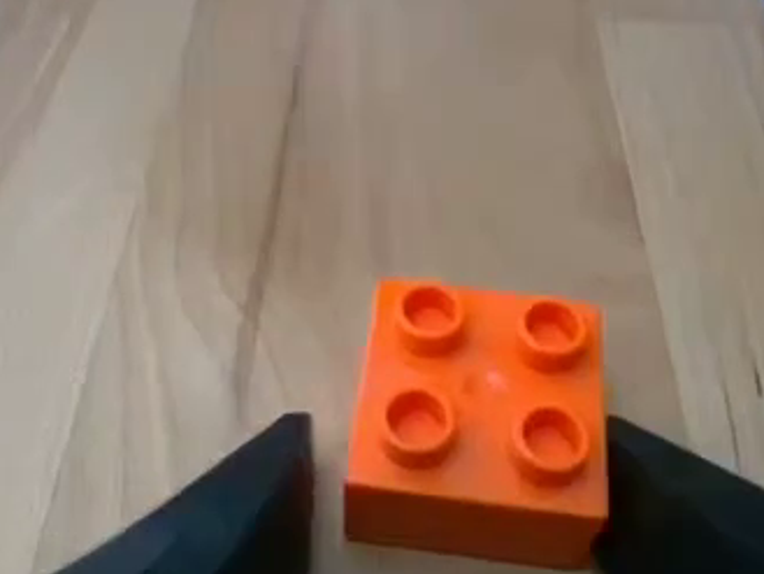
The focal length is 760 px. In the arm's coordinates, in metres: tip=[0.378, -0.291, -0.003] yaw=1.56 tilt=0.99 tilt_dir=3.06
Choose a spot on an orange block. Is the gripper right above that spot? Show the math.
Orange block: pixel (477, 479)
Spot straight below the gripper: (442, 458)
Offset right in the picture ≈ 0.001 m
Offset up in the picture ≈ -0.010 m
Picture right, in the arm's axes = (cos(yaw), sin(yaw)) = (cos(1.56), sin(1.56)) = (0.011, 1.000)
Picture up, in the arm's axes = (-sin(yaw), cos(yaw)) = (-1.000, 0.011)
Move = offset right × picture right + offset up × picture up = 0.001 × (0.011, 1.000) + (-0.010) × (-1.000, 0.011) = (0.010, 0.001) m
Goal = tip + move = (0.378, -0.291) + (0.010, 0.001) = (0.388, -0.290) m
Length of the move = √(0.010² + 0.001²) = 0.010 m
Lined up (within 0.02 m)? 0.010 < 0.02, so yes
